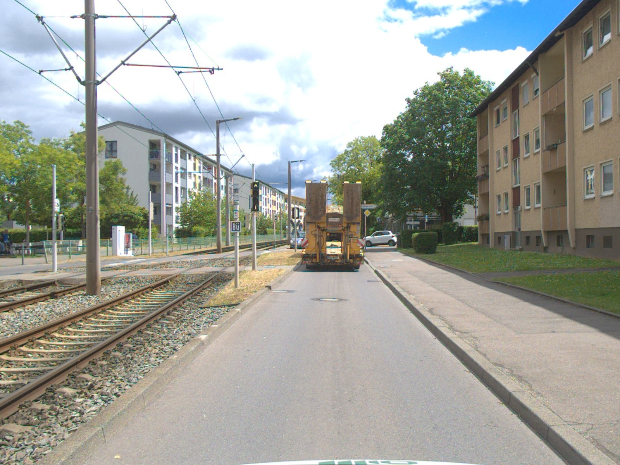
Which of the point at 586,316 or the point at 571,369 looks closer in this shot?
the point at 571,369

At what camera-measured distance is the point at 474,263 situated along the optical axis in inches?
958

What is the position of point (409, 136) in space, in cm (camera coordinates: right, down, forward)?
(788, -726, 4912)

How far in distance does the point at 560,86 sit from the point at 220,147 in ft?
85.0

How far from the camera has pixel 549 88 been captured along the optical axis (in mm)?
30796

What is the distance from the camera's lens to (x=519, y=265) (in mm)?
21766

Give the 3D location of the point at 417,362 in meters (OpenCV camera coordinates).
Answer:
(1.32, 1.51, 7.59)

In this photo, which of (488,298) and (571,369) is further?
(488,298)

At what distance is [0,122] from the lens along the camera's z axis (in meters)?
39.6

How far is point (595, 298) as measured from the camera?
38.1ft

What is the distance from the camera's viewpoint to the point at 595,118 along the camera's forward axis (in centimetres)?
2470

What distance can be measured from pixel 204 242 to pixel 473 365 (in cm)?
5830

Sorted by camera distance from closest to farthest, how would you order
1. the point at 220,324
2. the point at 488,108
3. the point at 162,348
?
1. the point at 162,348
2. the point at 220,324
3. the point at 488,108

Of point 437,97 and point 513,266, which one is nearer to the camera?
point 513,266

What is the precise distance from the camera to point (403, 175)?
48.8m

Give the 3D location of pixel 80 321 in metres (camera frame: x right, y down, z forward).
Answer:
(-4.39, 1.63, 12.18)

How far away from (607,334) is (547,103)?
942 inches

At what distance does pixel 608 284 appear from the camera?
1387 cm

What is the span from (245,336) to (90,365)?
2.24 m

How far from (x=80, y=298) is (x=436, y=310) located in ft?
31.1

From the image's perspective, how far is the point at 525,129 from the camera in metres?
34.5

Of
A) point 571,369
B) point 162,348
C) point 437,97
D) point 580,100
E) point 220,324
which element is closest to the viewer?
point 571,369

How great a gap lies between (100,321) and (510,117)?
31.0 meters
